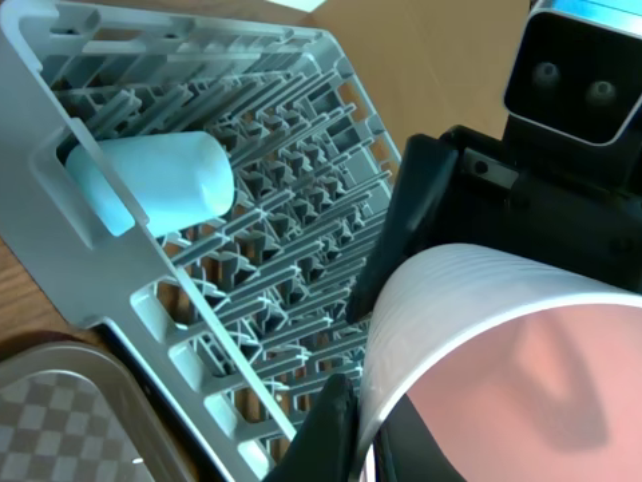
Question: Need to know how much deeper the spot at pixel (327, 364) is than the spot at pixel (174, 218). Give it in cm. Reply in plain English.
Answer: The spot at pixel (327, 364) sits deeper in the scene than the spot at pixel (174, 218), by 16.1 cm.

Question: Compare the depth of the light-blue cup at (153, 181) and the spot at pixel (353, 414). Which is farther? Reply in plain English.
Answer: When the light-blue cup at (153, 181) and the spot at pixel (353, 414) are compared by camera distance, the farther is the light-blue cup at (153, 181).

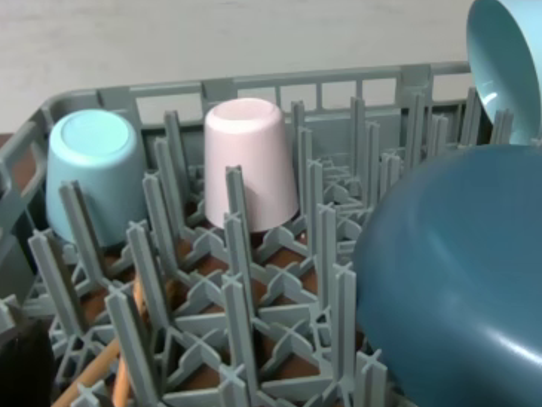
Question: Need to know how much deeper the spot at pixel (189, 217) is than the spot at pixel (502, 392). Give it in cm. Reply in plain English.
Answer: The spot at pixel (189, 217) sits deeper in the scene than the spot at pixel (502, 392), by 24.6 cm.

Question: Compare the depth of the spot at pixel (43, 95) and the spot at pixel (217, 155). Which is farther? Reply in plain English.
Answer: When the spot at pixel (43, 95) and the spot at pixel (217, 155) are compared by camera distance, the farther is the spot at pixel (43, 95).

